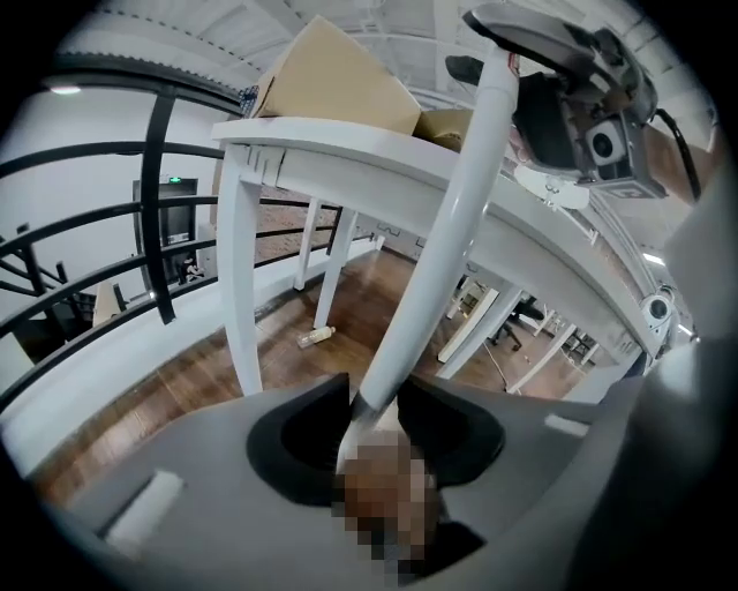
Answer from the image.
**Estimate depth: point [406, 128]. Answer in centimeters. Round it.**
Roughly 22 centimeters.

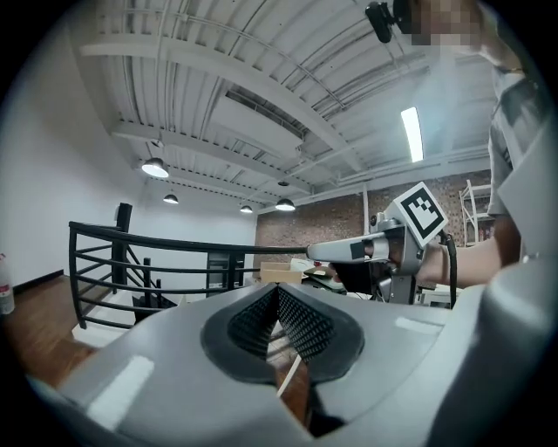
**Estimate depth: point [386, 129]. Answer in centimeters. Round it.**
Roughly 171 centimeters.

